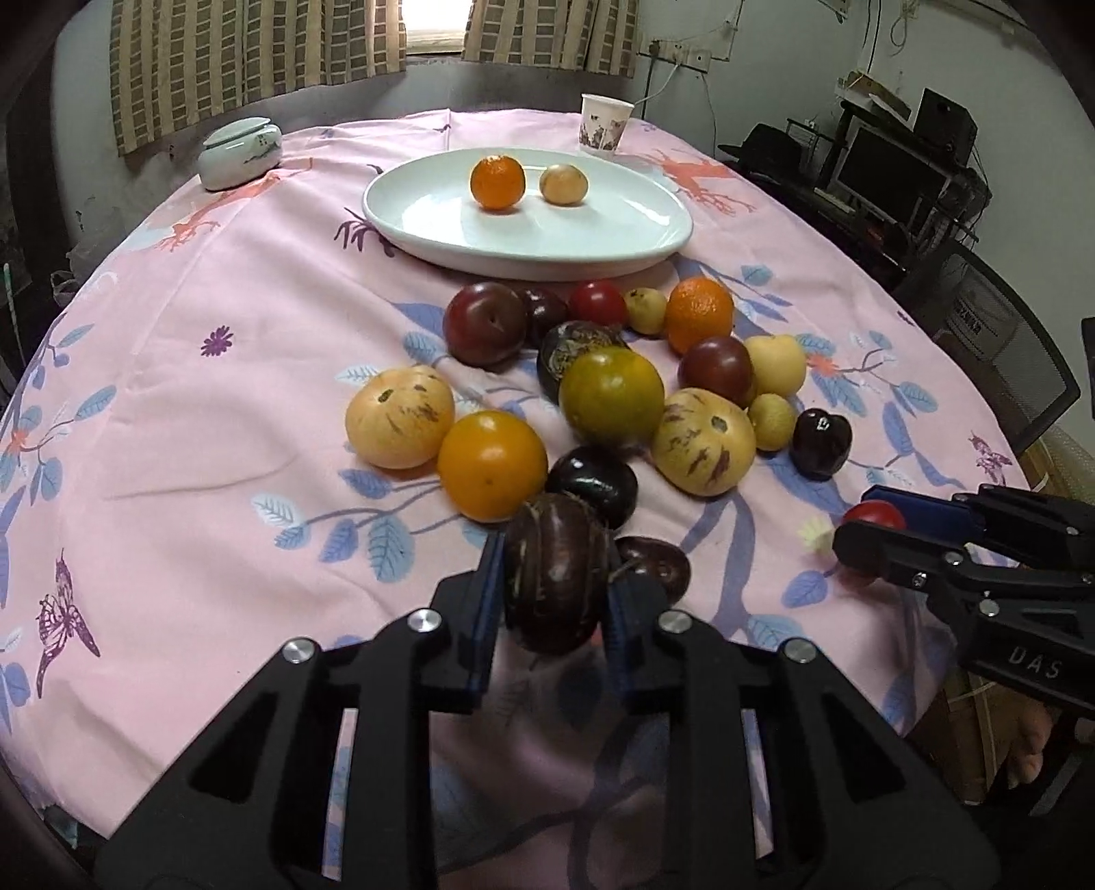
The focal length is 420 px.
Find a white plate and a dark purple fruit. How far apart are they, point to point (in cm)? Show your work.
White plate: pixel (438, 226), depth ~ 28.0 cm
Dark purple fruit: pixel (556, 571), depth ~ 9.1 cm
Offset across the image ~ 20.3 cm
Depth offset = 28.0 - 9.1 = 18.9 cm
Distance = sqrt(offset across the image**2 + depth offset**2) = sqrt(20.3**2 + 18.9**2) = 27.7 cm
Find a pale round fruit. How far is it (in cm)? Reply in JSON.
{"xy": [562, 184], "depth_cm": 31.0}
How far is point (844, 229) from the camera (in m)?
0.781
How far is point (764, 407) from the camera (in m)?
0.180
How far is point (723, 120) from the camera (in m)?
1.054
